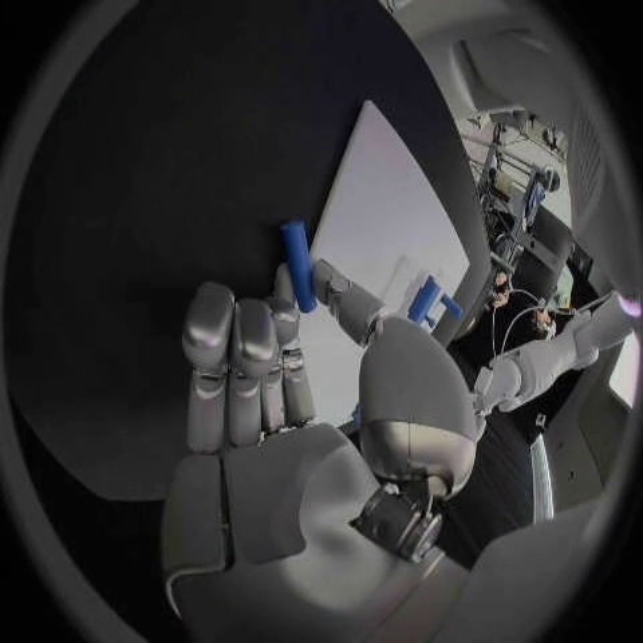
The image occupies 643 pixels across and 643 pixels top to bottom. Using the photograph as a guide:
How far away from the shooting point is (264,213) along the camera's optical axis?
10.6 cm

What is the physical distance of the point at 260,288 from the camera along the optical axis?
131 millimetres

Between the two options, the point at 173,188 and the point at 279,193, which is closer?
the point at 173,188

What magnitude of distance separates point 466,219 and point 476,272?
22.7cm

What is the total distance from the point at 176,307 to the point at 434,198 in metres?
0.254

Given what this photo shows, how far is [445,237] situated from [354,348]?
0.570ft

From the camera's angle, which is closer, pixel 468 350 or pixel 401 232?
pixel 401 232

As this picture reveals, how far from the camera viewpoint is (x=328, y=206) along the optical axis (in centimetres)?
11.7

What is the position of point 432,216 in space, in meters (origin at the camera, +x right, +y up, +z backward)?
(0.129, 0.094, -0.166)

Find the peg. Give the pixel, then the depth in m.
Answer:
(299, 264), 0.115 m

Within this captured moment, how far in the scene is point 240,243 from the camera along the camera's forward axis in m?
0.108

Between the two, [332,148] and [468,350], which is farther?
[468,350]

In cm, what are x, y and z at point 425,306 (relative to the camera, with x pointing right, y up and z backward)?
(14.0, 1.5, -20.8)

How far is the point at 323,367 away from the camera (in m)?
0.205

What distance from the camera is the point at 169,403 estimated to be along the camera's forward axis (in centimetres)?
13.7

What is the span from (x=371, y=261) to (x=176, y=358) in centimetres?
18.5

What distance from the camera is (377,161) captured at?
4.39 inches

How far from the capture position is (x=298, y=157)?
95 mm
